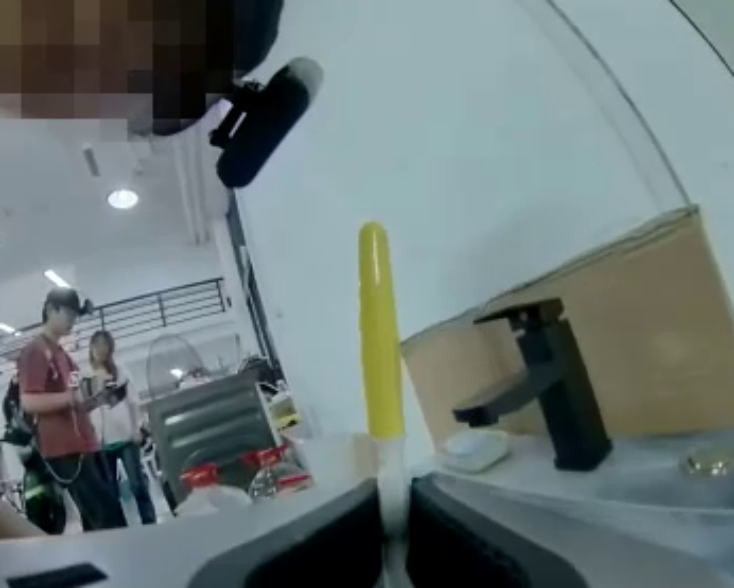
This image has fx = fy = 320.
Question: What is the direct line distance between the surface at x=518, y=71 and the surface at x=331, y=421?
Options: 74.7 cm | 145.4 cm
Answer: 145.4 cm

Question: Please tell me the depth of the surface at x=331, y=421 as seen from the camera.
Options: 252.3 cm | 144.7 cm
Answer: 144.7 cm

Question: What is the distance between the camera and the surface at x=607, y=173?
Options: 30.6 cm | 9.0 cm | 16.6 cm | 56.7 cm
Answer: 30.6 cm

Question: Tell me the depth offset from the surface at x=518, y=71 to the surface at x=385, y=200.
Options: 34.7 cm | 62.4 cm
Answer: 34.7 cm

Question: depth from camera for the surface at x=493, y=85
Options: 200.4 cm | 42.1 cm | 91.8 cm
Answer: 42.1 cm

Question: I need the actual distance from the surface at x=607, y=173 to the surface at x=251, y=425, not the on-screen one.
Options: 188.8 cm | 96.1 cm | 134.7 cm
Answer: 134.7 cm

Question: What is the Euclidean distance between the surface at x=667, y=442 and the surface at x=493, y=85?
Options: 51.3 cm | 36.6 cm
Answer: 51.3 cm

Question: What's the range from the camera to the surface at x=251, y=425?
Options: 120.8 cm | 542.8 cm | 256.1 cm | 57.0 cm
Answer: 120.8 cm

